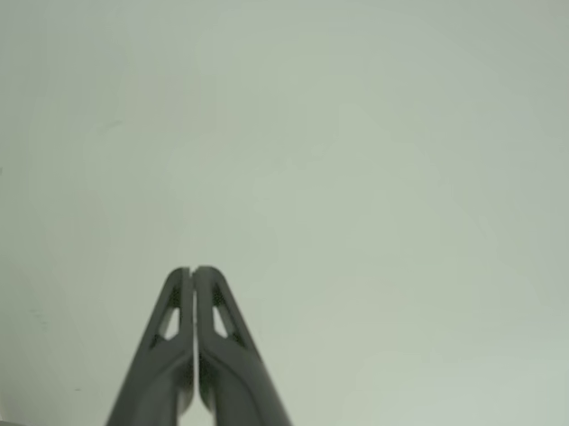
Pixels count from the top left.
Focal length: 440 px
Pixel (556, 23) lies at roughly 637 millimeters from the camera.
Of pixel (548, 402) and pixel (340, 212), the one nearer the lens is pixel (340, 212).
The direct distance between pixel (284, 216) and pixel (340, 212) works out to 85 millimeters.
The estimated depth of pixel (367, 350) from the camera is 861 millimeters.
